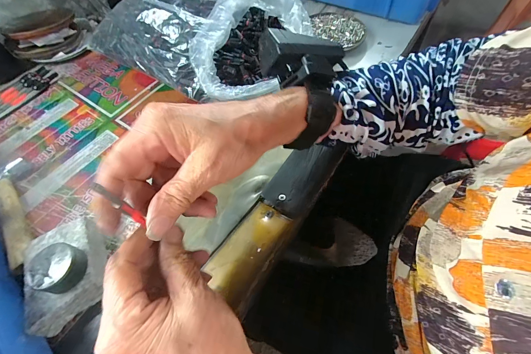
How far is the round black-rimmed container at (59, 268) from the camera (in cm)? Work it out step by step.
Edge pixels: (24, 267), (87, 267)
True span ≈ 5.5 cm
Span in the image = 87 - 24 = 63 px
Focal length ≈ 270 px
Depth = focal length × true span / span in the image = 270 × 5.5 / 63 = 23.6 cm
